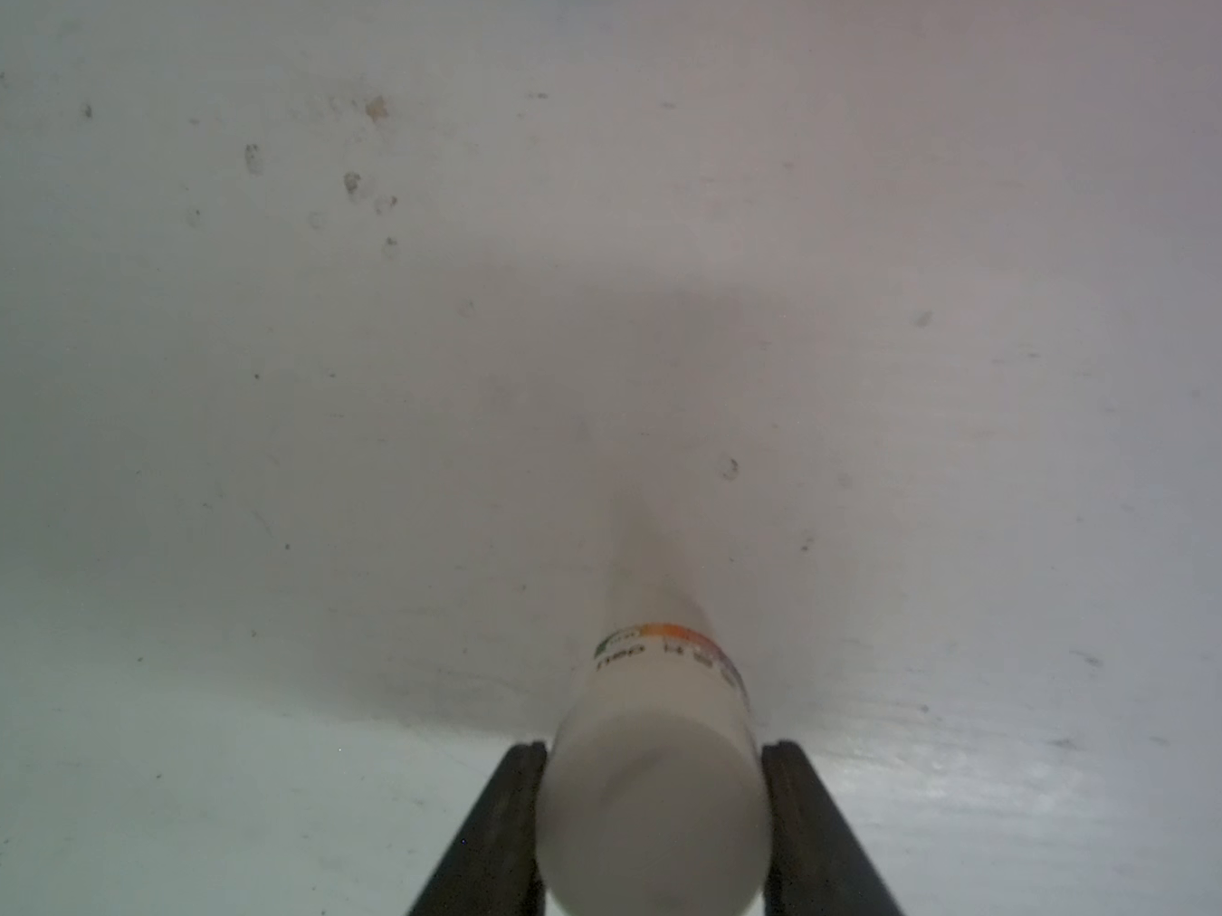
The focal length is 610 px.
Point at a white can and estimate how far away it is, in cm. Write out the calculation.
Location: (655, 820)
Edges: (537, 809), (758, 763)
Size in pixels = sqrt((758 - 537)^2 + (809 - 763)^2) = 226 px
Real size ≈ 2.9 cm
Distance = focal length * real size / size in pixels = 610 * 2.9 / 226 = 7.8 cm
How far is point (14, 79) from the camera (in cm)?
12.5
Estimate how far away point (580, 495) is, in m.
0.121
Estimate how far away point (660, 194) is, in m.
0.117
